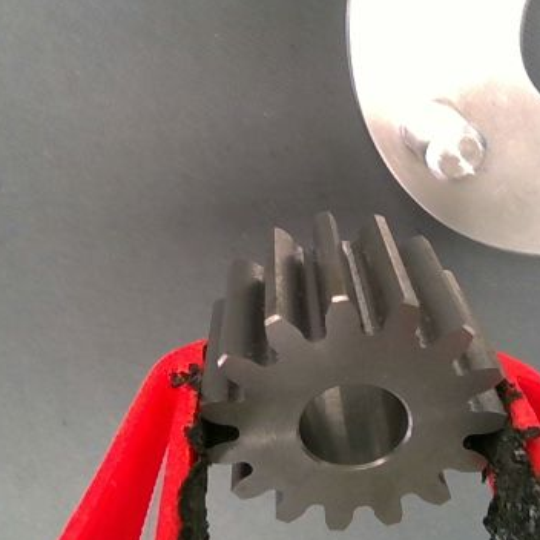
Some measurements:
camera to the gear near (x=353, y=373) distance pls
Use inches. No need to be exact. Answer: The camera is 3 in from the gear near (x=353, y=373).
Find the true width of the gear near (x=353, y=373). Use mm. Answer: Probably around 38 mm.
